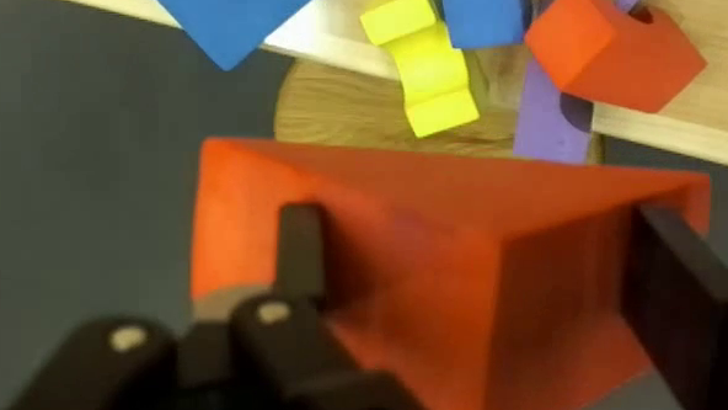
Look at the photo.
Is the spot at pixel (616, 9) less than 82 cm away from where the picture was taken? Write 1 for yes and 0 for no.
=> 1
From this vantage point, how far off is the spot at pixel (213, 259)? Roughly is fine.
=> 18 cm
Distance of the spot at pixel (245, 38) from the lens? Roughly is fine.
=> 48 cm
What's the range from the camera to the spot at pixel (487, 336)? Roughly is fine.
=> 14 cm
Find the depth of the spot at pixel (123, 28). Roughly is fine.
=> 163 cm
